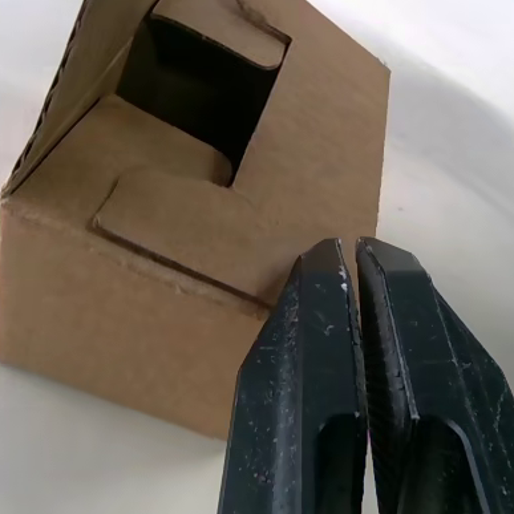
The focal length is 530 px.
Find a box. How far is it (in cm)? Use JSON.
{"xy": [132, 229], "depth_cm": 9.3}
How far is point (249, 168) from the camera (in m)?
0.108
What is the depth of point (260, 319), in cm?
9.7
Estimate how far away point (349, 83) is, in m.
0.147
